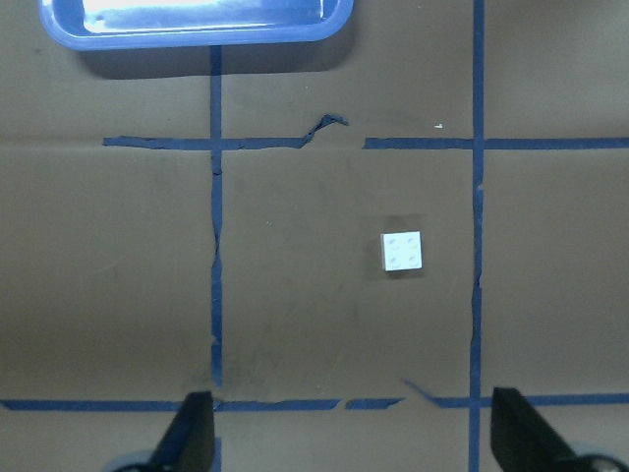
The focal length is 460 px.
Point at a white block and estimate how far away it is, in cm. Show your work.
Location: (400, 246)
Edge pixels: (383, 252), (421, 250)
Span in the image = √((421 - 383)² + (252 - 250)²) = 38 px
Actual span ≈ 3.3 cm
Distance = focal length · actual span / span in the image = 460 · 3.3 / 38 = 39.9 cm
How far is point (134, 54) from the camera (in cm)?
41.0
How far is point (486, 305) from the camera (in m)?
0.42
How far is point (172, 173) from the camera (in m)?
0.41
